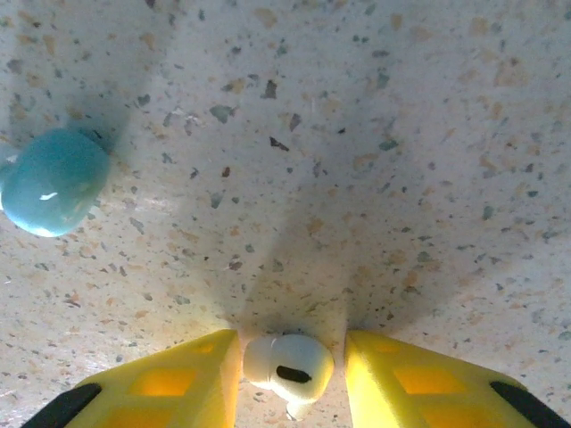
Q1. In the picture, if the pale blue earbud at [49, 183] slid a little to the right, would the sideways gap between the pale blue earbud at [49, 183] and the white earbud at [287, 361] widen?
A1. no

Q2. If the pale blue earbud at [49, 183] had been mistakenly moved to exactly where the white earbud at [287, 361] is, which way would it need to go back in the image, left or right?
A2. left

